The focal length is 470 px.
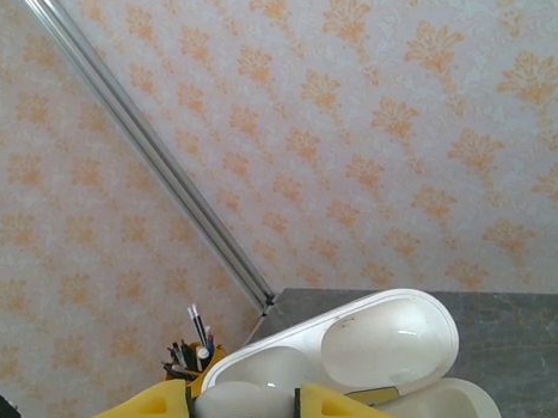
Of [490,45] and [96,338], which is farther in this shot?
[96,338]

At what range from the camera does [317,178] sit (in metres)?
0.680

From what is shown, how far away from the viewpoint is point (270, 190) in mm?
754

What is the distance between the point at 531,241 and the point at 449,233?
0.307 feet

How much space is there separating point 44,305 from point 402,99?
1.867 ft

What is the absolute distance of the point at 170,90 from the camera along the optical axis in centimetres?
71.8

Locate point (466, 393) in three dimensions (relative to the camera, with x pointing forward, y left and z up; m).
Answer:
(0.096, -0.039, -0.038)

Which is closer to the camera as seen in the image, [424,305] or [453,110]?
[424,305]

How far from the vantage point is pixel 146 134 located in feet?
2.615

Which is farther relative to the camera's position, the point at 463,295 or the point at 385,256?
the point at 385,256

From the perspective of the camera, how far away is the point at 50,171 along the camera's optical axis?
69.8 cm

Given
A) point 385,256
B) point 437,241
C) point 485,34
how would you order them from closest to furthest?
1. point 485,34
2. point 437,241
3. point 385,256

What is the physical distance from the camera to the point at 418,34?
0.476 m

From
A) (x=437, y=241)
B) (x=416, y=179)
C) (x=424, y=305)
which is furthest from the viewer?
(x=437, y=241)

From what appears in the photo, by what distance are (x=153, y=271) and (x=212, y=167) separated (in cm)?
20.9

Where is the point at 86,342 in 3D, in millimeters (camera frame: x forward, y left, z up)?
(706, 303, -209)

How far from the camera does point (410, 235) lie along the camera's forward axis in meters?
0.659

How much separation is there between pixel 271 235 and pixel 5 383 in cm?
47.2

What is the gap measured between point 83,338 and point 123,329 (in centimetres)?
6.9

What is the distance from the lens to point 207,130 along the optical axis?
73.7cm

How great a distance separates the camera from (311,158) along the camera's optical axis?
0.659m

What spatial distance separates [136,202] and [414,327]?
2.459ft

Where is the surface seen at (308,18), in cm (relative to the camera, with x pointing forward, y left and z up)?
(52.5, -3.2, 20.9)
